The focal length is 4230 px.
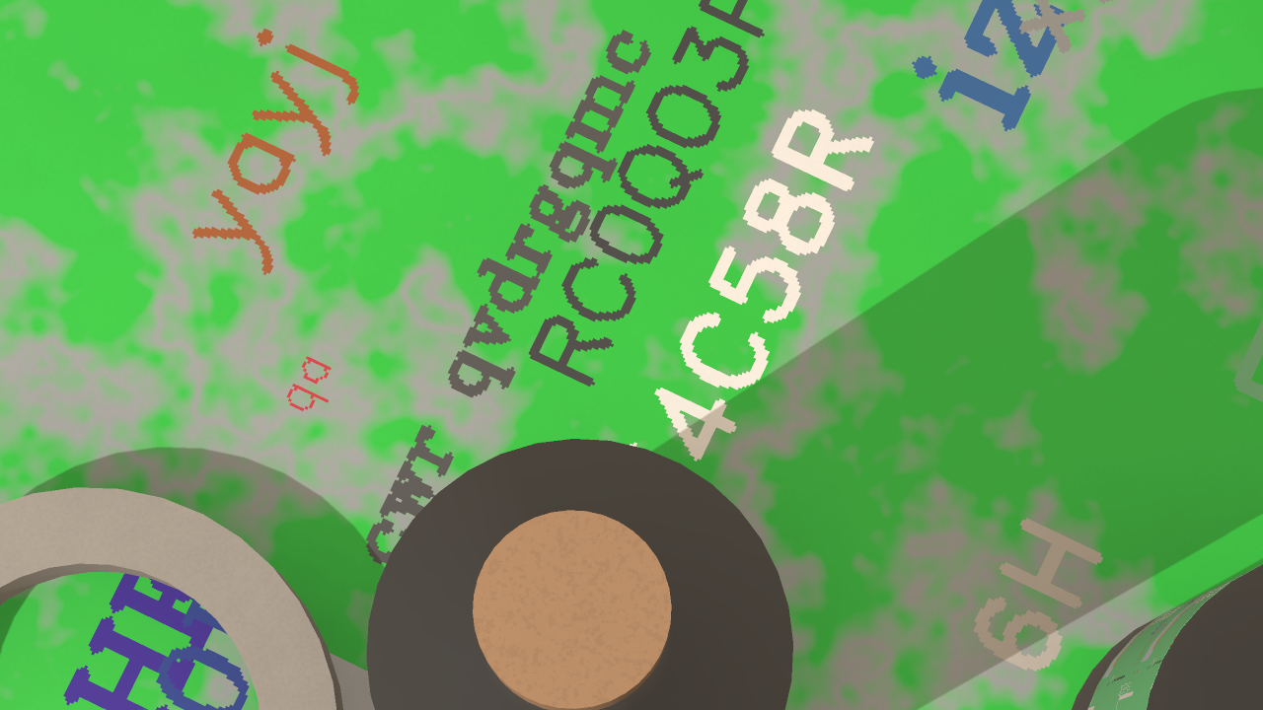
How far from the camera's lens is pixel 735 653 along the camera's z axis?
72.7cm

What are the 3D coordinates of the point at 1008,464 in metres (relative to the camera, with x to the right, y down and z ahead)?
(0.084, 0.025, 0.943)

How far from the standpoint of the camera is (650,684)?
0.682m

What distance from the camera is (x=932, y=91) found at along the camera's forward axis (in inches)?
37.53

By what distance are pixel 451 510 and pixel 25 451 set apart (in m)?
0.225

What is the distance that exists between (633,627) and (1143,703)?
0.185 metres

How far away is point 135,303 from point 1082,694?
228mm

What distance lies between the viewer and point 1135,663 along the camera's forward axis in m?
0.839

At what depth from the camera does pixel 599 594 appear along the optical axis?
0.638m

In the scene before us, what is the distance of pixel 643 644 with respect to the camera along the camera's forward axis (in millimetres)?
637

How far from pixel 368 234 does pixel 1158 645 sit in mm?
227

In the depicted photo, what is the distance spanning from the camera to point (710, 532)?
0.736 metres

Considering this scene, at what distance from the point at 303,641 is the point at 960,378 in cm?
15.8

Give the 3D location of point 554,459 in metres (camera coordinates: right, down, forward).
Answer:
(-0.014, 0.018, 0.746)

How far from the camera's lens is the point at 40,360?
0.945 m

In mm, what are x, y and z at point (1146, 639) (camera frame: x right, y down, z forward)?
(104, 57, 853)

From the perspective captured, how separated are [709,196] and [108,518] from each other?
6.02 inches

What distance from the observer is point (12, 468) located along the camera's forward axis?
3.092ft
